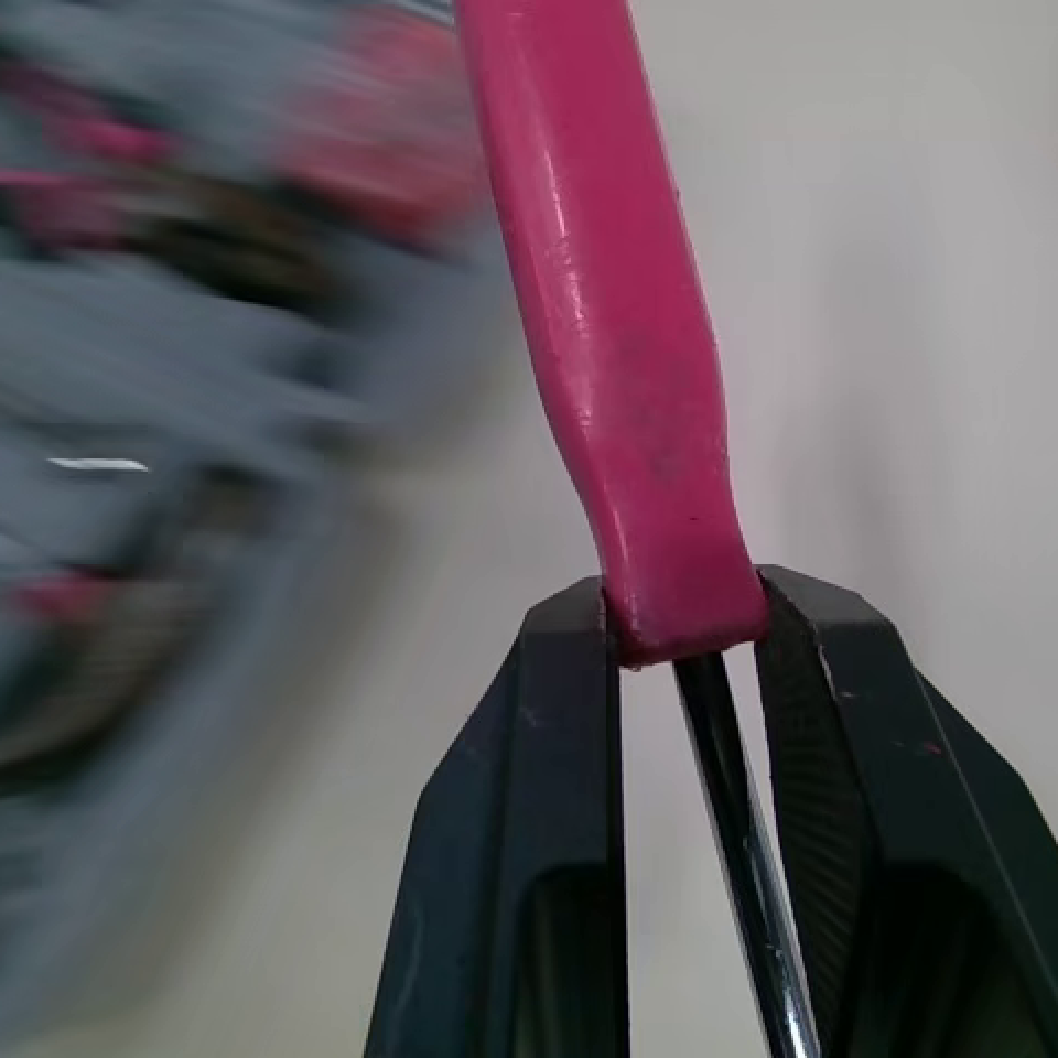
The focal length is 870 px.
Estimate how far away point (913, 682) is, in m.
0.070
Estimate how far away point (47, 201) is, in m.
0.192
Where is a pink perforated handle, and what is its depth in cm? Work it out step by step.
Pixel: (578, 170)
Edge pixels: (527, 339), (701, 299)
Apparent span = sqrt((701 - 527)^2 + (339 - 299)^2) = 179 px
Actual span: about 2.0 cm
Distance from the camera = focal length * actual span / apparent span = 870 * 2.0 / 179 = 9.7 cm
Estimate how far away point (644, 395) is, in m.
0.094
